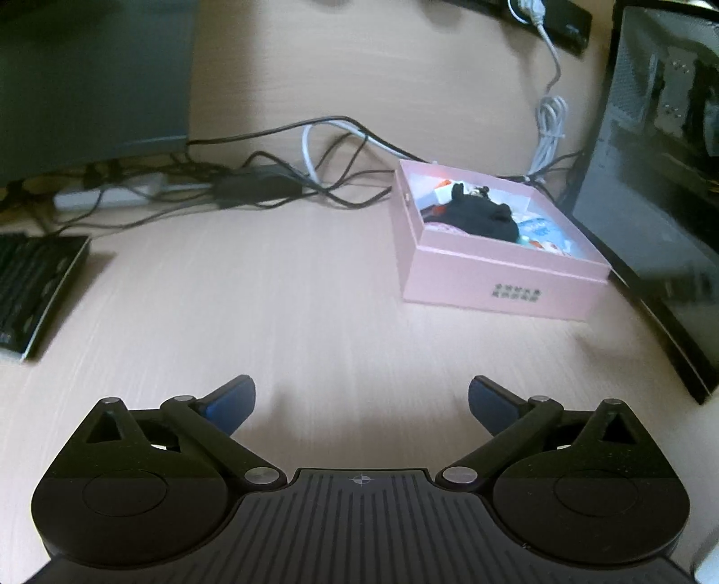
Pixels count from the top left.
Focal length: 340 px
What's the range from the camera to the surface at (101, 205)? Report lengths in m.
0.340 metres
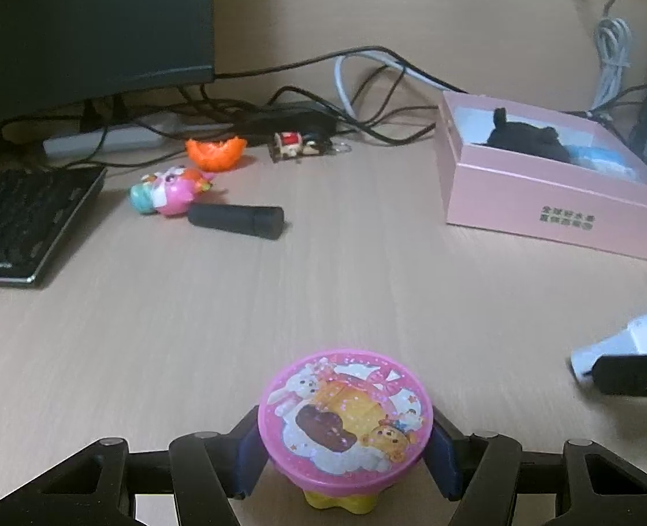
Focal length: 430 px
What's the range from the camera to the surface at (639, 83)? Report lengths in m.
0.446 metres
